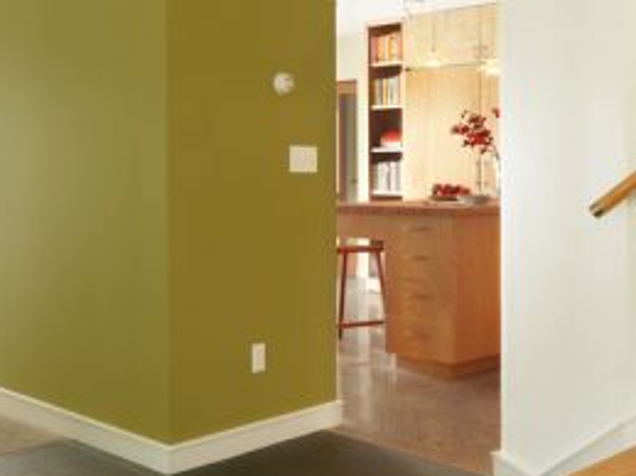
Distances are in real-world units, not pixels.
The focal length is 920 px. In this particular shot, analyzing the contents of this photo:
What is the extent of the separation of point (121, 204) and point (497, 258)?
249 cm

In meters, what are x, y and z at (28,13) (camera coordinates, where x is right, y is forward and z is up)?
(-1.37, 4.19, 1.06)

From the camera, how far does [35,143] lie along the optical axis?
4.20 m

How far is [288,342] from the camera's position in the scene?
4075 mm

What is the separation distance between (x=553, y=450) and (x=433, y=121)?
5355mm

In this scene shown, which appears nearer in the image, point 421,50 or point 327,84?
point 327,84

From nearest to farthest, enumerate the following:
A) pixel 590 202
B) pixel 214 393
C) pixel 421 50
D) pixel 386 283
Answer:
1. pixel 590 202
2. pixel 214 393
3. pixel 386 283
4. pixel 421 50

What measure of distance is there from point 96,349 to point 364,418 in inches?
52.4

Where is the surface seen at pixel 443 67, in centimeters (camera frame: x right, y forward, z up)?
(112, 825, 155)

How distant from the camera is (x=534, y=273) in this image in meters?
3.34

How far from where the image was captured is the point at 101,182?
3.86 meters

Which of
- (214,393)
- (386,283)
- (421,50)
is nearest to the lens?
(214,393)

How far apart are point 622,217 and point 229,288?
1642mm

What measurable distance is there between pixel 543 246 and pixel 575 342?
358 mm

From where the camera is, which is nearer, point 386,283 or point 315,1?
point 315,1

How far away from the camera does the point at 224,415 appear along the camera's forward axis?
3.84 m

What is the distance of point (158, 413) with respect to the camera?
3.66m

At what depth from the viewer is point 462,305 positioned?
5.24 m

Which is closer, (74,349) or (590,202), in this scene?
(590,202)

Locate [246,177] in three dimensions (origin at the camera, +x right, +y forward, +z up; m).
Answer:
(-0.30, 3.87, 0.26)

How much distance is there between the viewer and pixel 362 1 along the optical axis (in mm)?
7948

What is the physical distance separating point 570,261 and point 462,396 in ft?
6.39

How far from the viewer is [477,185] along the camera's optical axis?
791 centimetres
